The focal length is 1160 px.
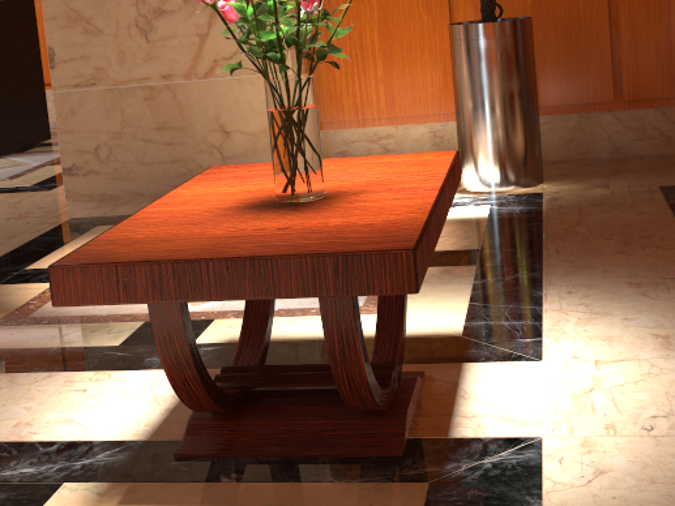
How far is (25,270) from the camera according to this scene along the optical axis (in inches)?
184

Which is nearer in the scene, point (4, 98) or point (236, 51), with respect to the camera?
point (236, 51)

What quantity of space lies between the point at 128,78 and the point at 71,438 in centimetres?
350

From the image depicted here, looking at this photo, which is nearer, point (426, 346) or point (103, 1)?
point (426, 346)

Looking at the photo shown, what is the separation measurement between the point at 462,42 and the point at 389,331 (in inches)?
103

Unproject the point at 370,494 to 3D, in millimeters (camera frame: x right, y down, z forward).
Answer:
(64, 484, 2406)

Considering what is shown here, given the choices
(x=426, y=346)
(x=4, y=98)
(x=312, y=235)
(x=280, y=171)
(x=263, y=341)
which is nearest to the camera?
(x=312, y=235)

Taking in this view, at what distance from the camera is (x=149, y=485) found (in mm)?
2538

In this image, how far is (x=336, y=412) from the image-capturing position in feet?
8.98

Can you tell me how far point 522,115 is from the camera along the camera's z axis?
5.34 meters

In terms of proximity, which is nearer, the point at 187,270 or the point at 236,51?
the point at 187,270

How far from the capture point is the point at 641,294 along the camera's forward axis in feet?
11.8

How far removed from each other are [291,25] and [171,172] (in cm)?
365

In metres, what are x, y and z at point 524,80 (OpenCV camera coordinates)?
(0.86, -0.80, 5.32)

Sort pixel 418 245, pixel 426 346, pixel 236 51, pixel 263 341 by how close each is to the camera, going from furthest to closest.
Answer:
pixel 236 51
pixel 426 346
pixel 263 341
pixel 418 245

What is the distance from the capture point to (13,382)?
10.8 feet

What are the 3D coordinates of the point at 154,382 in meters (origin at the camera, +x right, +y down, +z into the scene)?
(-0.50, 0.35, 3.19)

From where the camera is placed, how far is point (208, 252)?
2252 mm

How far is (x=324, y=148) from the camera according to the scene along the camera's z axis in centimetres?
631

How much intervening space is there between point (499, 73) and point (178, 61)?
1728 millimetres

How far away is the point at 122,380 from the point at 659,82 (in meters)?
3.67

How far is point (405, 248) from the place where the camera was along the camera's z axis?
214 cm

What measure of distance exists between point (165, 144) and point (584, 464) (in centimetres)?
402
